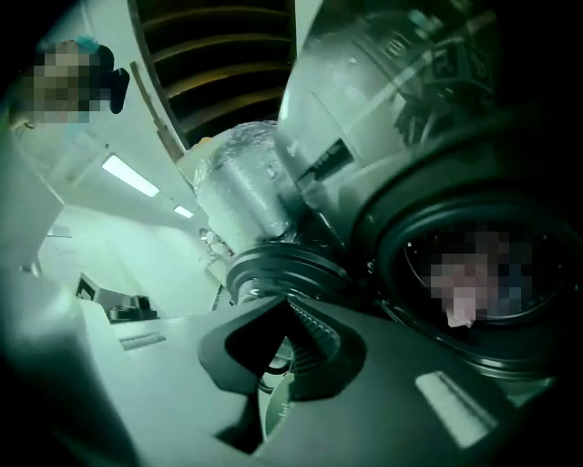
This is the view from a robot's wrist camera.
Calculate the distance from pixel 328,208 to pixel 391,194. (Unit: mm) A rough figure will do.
approx 119mm

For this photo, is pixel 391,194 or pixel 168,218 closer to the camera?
It's pixel 391,194.

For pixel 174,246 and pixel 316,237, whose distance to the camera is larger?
Pixel 174,246 is more distant.

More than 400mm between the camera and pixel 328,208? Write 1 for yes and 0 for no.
0

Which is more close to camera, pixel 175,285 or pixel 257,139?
Should be pixel 257,139.

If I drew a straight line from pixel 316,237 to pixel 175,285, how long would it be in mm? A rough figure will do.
Looks like 2328mm.

